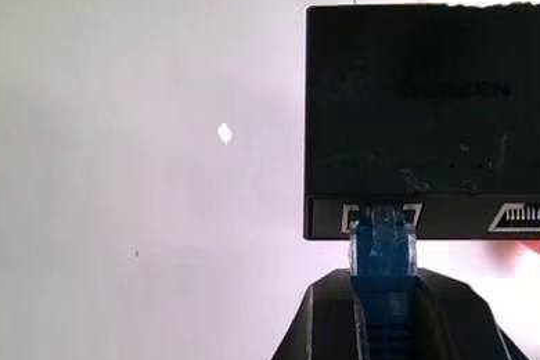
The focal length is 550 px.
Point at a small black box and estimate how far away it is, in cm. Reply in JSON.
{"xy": [464, 117], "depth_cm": 9.4}
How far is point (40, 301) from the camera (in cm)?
13.3
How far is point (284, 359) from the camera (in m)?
0.074
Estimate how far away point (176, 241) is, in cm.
17.2
